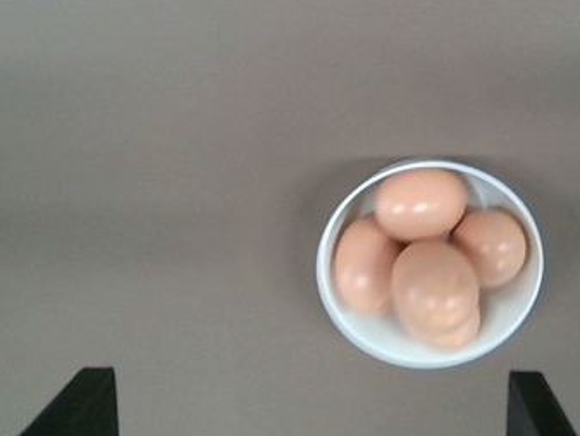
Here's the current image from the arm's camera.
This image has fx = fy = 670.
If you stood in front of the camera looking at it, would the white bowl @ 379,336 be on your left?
Yes.
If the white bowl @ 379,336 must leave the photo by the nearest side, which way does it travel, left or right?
Right.
